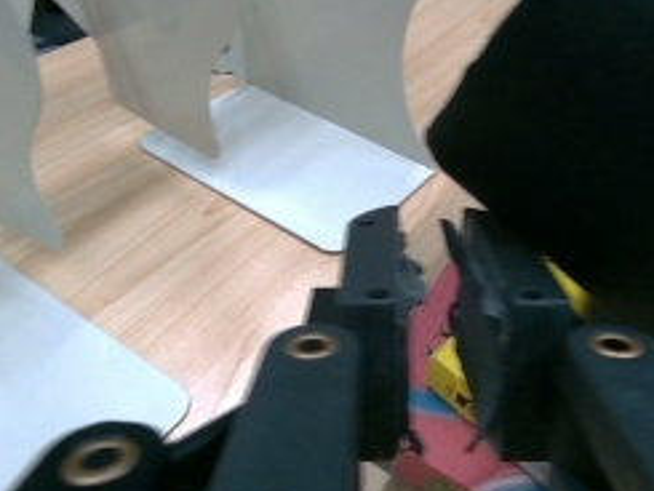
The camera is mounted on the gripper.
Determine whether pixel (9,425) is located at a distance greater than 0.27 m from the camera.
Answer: No
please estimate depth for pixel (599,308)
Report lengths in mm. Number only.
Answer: 101
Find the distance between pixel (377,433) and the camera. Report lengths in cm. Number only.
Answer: 8.8
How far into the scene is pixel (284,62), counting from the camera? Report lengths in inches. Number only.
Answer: 13.1
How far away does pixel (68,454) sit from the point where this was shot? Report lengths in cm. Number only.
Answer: 6.4
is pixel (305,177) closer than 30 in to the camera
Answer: Yes
